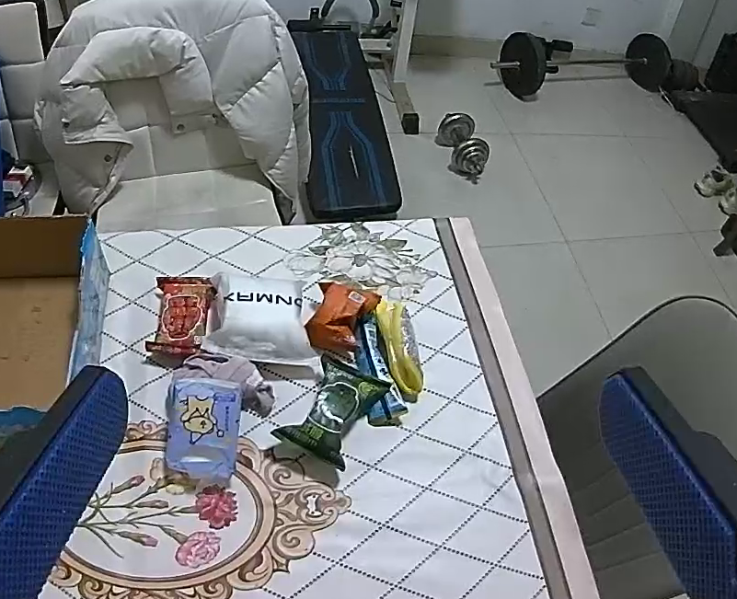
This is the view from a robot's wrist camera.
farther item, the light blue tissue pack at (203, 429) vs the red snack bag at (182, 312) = red snack bag
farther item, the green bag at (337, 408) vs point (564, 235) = point (564, 235)
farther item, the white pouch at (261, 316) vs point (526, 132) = point (526, 132)
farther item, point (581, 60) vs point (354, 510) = point (581, 60)
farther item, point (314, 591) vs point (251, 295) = point (251, 295)
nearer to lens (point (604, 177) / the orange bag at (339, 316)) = orange bag at (339, 316)
